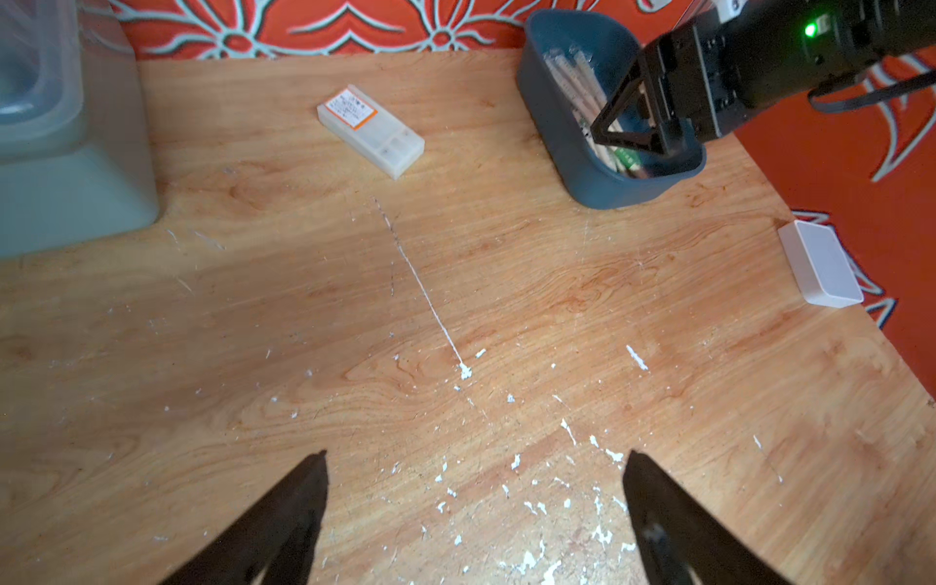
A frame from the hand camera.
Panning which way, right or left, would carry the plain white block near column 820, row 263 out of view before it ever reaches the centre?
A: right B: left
B: left
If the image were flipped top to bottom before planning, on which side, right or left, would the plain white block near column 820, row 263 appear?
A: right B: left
A: right
